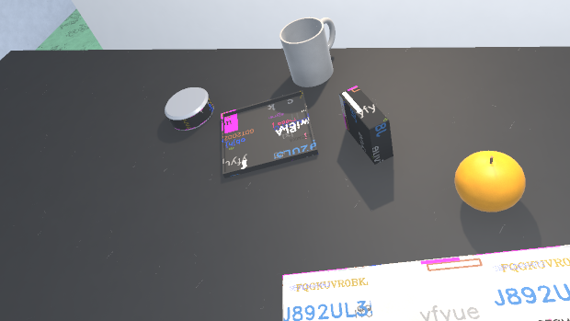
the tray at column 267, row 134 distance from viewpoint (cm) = 69.6
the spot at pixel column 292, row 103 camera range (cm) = 73.0
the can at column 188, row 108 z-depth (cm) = 74.1
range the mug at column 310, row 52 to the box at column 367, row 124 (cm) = 19.8
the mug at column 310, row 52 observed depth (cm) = 70.0
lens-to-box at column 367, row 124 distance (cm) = 56.2
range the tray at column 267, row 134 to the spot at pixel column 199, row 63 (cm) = 29.8
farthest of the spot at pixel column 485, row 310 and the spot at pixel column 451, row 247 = spot at pixel column 451, row 247
